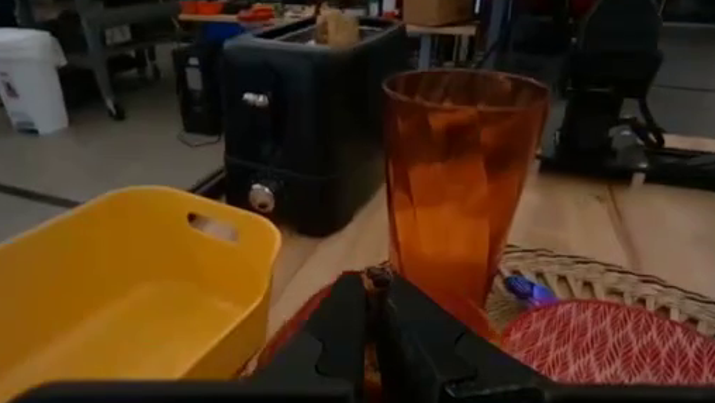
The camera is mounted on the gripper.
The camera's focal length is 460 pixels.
What distance is the translucent orange cup at (463,185) from the camera at? Use a full sentence.

The translucent orange cup at (463,185) has a depth from the camera of 0.24 meters.

Which is at less depth: the point at (47,47) or the point at (641,145)? Use a full sentence.

Of the point at (47,47) and the point at (641,145), the camera is closer to the point at (641,145).

is the point at (118,179) more distant from the lens than the point at (346,352)
Yes or no?

yes

How far would I have to move to get from the translucent orange cup at (463,185) to the point at (47,47) in a straight line? Use a full sentence.

The translucent orange cup at (463,185) and the point at (47,47) sit about 3.54 meters from each other.

I'd like the distance from the camera to the point at (649,216). Use a full sentence.

From the lens, the point at (649,216) is about 0.46 meters away.

